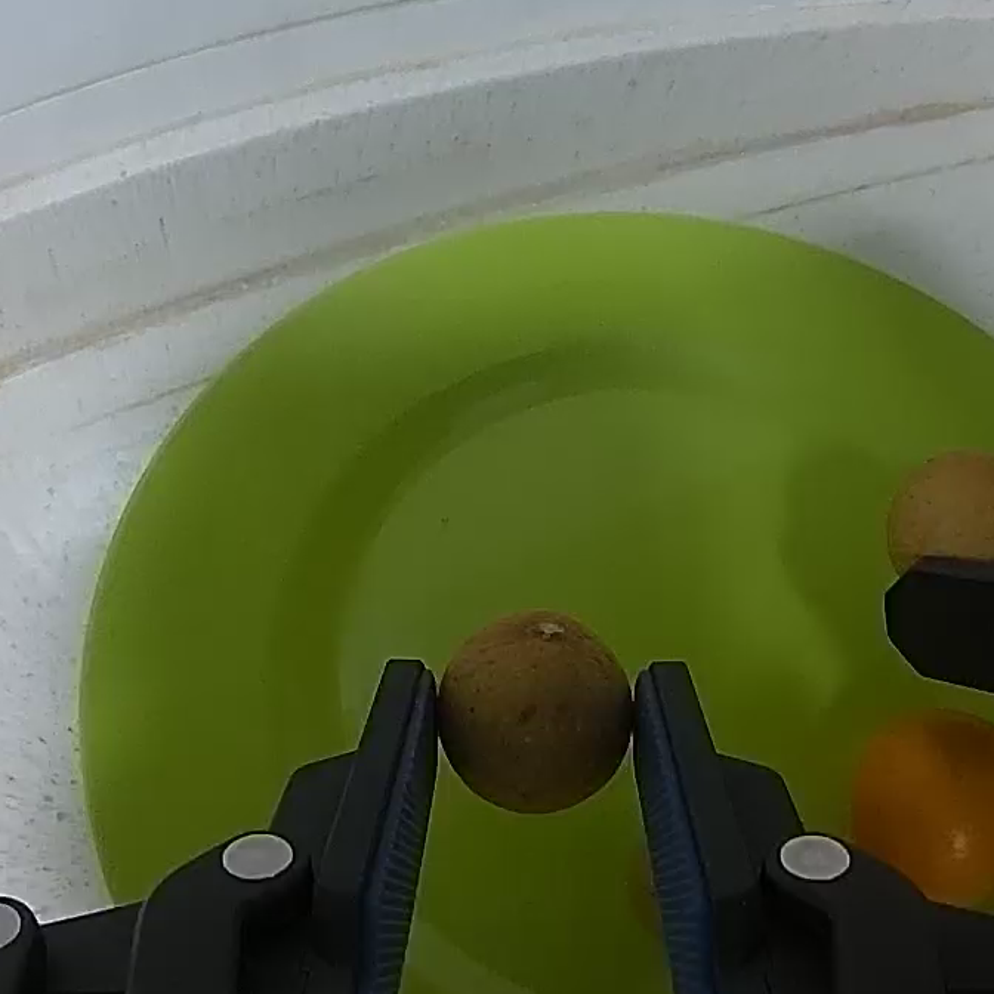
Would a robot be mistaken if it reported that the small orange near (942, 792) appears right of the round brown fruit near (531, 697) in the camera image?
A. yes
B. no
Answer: B. no
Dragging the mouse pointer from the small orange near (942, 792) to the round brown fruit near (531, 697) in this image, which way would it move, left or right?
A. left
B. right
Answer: A. left
